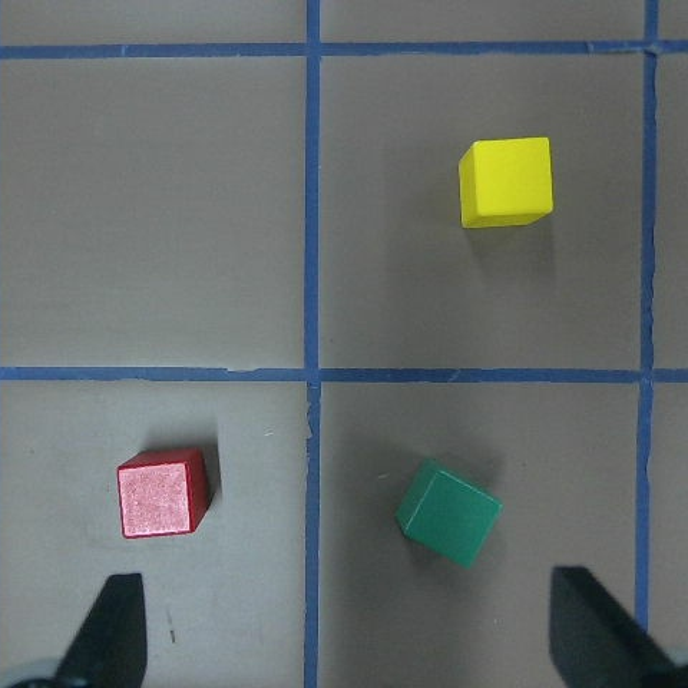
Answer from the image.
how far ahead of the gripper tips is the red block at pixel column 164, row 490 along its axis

27.1 centimetres

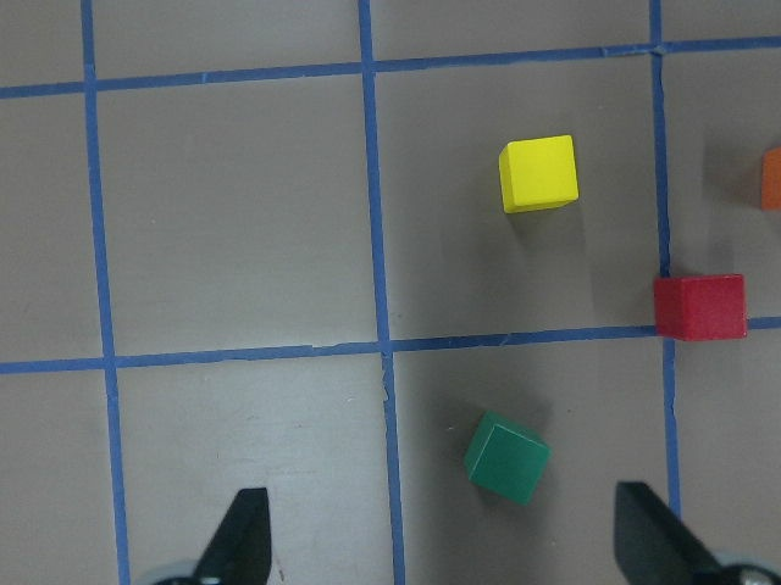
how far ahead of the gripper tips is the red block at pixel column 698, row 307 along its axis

28.0 centimetres

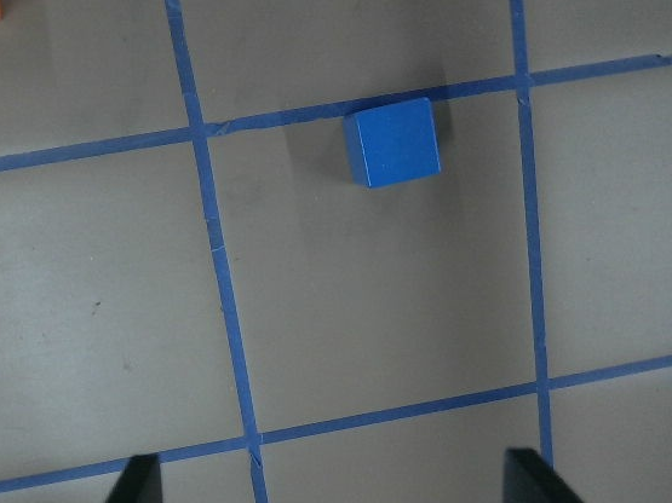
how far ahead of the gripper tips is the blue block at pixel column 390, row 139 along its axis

21.5 centimetres

